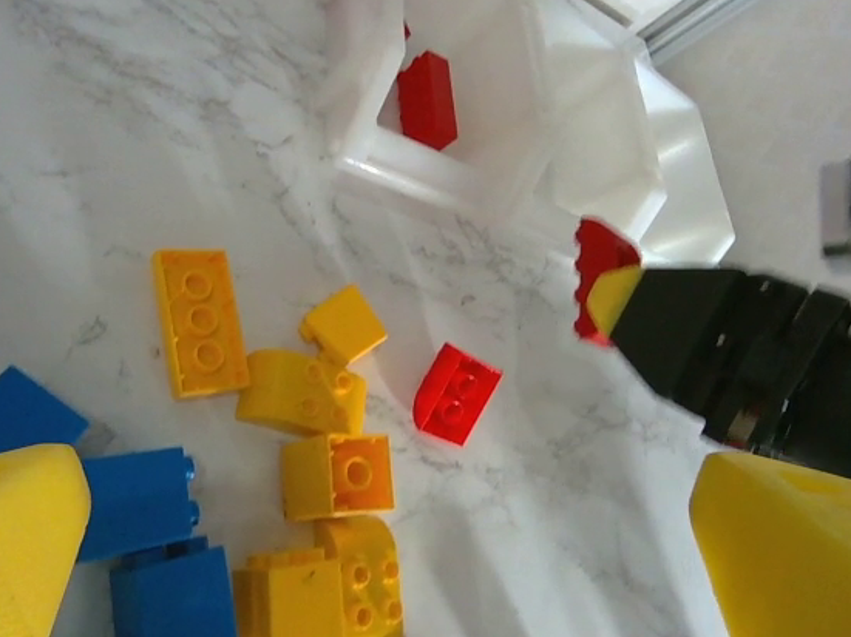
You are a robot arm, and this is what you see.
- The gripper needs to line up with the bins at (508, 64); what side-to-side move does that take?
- 0.08 meters right
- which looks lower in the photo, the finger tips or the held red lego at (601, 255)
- the finger tips
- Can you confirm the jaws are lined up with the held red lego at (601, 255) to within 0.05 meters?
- no
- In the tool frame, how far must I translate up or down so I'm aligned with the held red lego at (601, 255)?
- 0.06 meters down
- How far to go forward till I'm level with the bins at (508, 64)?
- 0.35 meters
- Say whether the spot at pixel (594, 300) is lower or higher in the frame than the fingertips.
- higher
